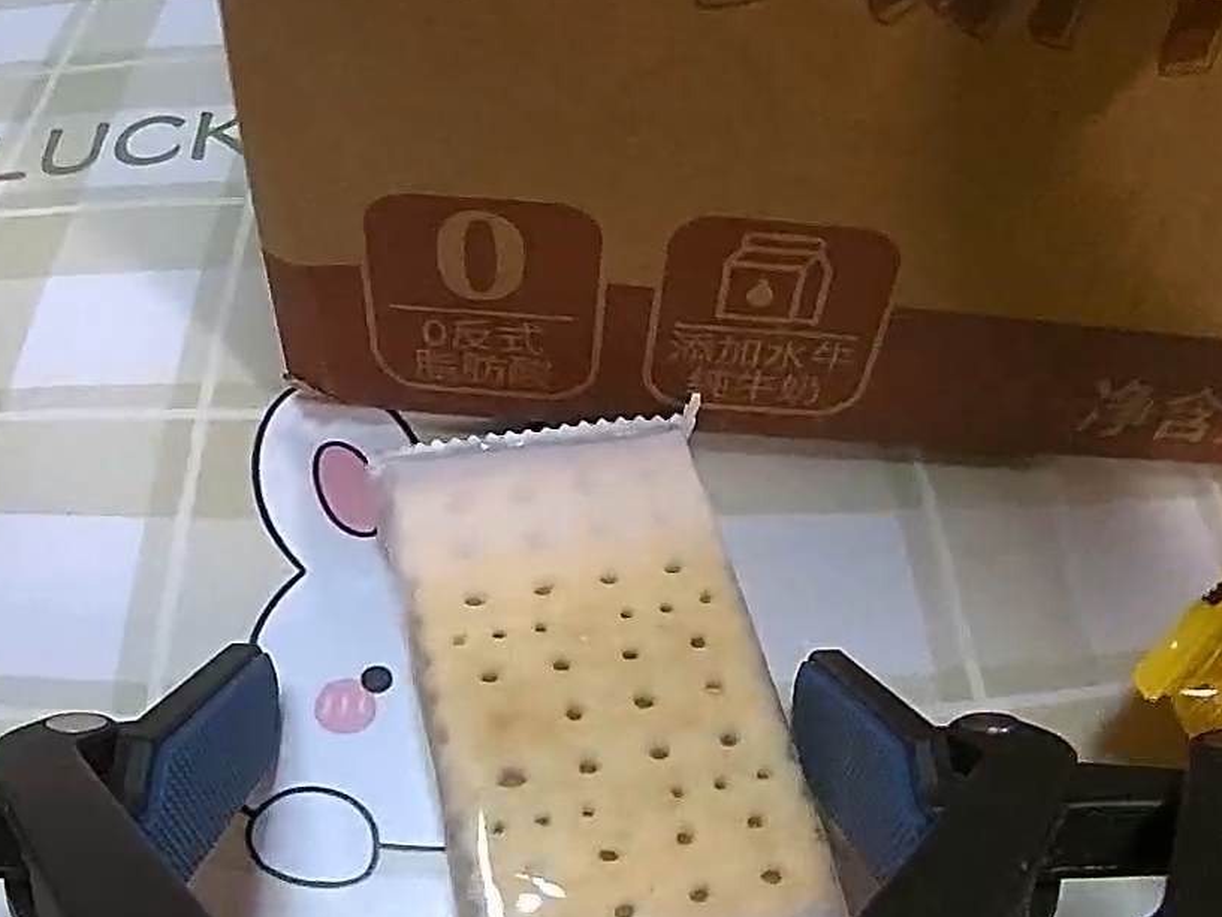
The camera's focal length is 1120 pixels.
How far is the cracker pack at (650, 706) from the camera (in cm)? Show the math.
Physical size ≈ 4.6 cm
Edge pixels: (431, 751), (770, 683)
Size in pixels = √((770 − 431)² + (751 − 683)²) = 346 px
Depth = focal length × physical size / size in pixels = 1120 × 4.6 / 346 = 14.9 cm
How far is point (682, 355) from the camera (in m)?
0.177
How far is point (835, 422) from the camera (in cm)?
18.6
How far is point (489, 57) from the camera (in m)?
0.138
